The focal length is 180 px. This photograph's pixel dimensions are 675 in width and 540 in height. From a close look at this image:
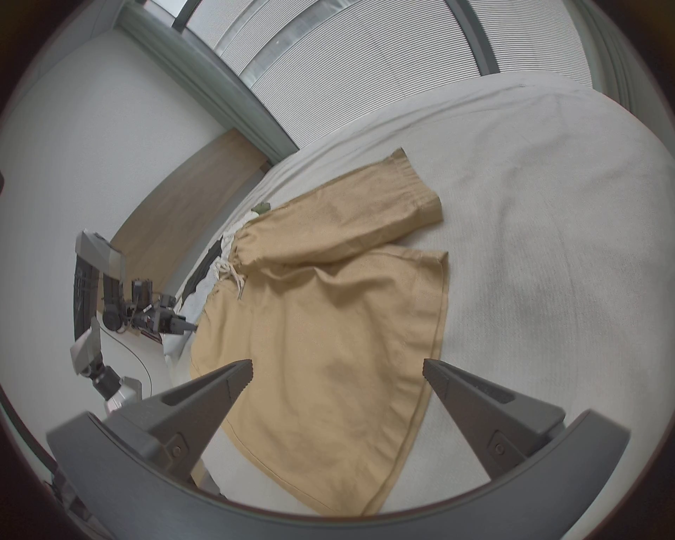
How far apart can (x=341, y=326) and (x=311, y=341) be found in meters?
0.039

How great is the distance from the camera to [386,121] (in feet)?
1.596

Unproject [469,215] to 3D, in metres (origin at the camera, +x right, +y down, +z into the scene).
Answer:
(0.130, -0.054, 0.149)

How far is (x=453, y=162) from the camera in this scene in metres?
0.207

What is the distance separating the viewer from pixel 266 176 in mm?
1144

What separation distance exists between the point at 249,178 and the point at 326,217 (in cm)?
123.5

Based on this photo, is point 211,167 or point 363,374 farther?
point 211,167

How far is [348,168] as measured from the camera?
0.396 metres

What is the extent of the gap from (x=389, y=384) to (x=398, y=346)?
0.028m

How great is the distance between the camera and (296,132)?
113.4cm

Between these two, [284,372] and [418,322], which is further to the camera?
[284,372]

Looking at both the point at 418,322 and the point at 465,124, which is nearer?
the point at 418,322

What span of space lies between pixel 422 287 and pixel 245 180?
140.4 centimetres

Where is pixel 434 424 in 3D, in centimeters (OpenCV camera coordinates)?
(6.1, 9.6, 8.3)

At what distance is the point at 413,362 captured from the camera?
112 millimetres

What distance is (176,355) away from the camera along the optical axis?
0.377 meters

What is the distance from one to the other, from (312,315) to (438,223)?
167mm

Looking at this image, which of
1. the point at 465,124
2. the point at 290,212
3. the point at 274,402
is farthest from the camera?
the point at 290,212

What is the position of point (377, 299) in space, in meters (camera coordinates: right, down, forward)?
(0.035, 0.024, 0.152)

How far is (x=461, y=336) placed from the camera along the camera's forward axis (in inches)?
4.11

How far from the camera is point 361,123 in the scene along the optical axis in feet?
2.189

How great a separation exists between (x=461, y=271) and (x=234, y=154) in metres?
1.519

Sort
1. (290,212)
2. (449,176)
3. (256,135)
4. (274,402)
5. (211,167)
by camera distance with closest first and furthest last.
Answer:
1. (274,402)
2. (449,176)
3. (290,212)
4. (211,167)
5. (256,135)
